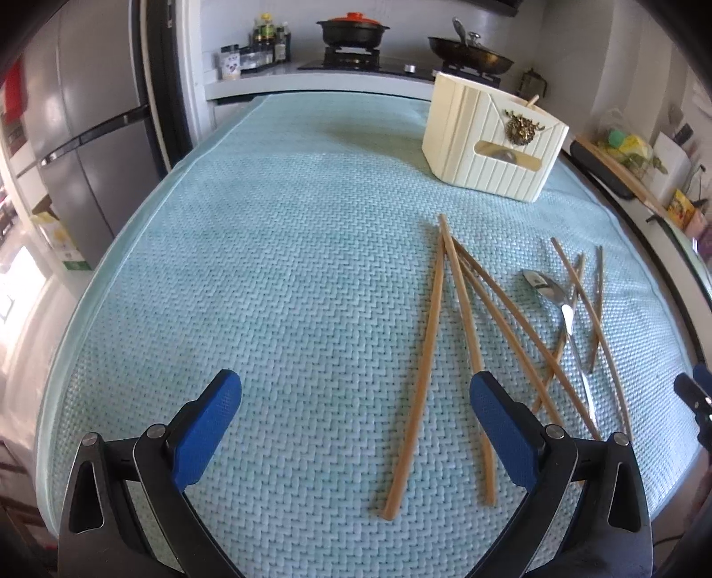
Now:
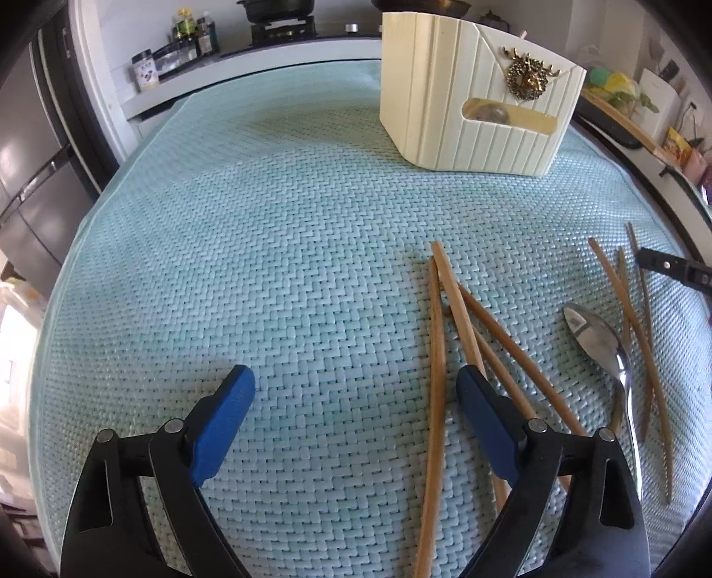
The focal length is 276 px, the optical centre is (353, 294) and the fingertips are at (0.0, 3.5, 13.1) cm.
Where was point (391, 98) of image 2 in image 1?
[432, 132]
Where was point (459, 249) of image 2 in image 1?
[458, 226]
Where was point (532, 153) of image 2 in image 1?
[522, 183]
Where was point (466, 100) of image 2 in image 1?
[477, 141]
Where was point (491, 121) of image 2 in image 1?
[493, 157]
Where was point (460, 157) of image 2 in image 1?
[470, 179]
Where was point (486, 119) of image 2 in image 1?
[490, 155]
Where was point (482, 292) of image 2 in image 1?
[469, 248]
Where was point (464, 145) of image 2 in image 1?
[474, 171]
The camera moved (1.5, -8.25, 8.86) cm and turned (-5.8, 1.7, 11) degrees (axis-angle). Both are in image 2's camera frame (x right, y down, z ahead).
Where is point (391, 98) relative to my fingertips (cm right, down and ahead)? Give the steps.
In image 1: (432, 132)
Lens distortion: too large to triangulate
Depth by eye: about 19.5 cm
Right of the camera: about 3.3 cm
Down from the camera: about -17.3 cm
Offset = (right, down, depth) - fingertips = (3.3, -17.3, 19.5) - (0.0, 3.5, 13.1) = (3.3, -20.8, 6.4) cm
Is that point where the fingertips would close? no
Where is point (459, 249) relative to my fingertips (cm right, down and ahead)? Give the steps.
In image 1: (458, 226)
Lens distortion: too large to triangulate
Depth by eye: about 15.5 cm
Right of the camera: about 6.3 cm
Down from the camera: about -2.7 cm
Offset = (right, down, depth) - fingertips = (6.3, -2.7, 15.5) - (0.0, 3.5, 13.1) = (6.3, -6.2, 2.4) cm
Is that point where the fingertips would close? no
